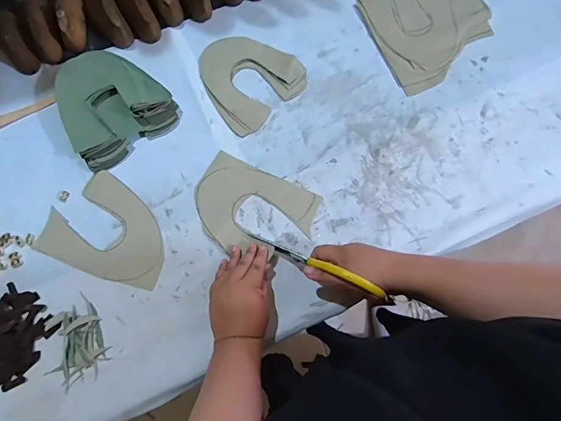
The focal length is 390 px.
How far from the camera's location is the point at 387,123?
0.684 meters

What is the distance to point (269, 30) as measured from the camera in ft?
2.347

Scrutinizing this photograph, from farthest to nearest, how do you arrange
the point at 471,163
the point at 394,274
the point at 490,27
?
the point at 490,27
the point at 471,163
the point at 394,274

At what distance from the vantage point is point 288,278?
0.594m

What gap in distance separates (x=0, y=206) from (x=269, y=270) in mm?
439

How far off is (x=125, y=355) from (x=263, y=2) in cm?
65.8

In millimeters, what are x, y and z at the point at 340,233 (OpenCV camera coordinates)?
(93, 37, 622)

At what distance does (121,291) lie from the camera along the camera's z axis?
569 millimetres

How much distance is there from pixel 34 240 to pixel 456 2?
0.850 m

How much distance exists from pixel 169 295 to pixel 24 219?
10.38 inches

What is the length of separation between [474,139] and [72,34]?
0.706 meters

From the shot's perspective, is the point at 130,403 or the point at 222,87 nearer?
the point at 130,403

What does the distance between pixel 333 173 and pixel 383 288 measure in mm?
224

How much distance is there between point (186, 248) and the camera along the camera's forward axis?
1.955ft

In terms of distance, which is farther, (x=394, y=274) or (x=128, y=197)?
(x=128, y=197)

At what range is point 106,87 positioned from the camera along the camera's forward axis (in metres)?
0.623

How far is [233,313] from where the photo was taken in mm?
506

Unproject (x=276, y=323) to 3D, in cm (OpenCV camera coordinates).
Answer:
(-0.6, 16.5, 57.4)

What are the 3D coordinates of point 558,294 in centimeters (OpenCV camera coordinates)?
(27.6, 8.4, 41.7)

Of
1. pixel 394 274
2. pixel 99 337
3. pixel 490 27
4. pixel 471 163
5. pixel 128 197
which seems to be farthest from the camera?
pixel 490 27

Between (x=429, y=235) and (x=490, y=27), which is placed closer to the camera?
(x=429, y=235)

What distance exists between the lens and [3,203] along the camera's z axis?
590 millimetres

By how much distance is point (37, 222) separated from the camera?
1.919 feet
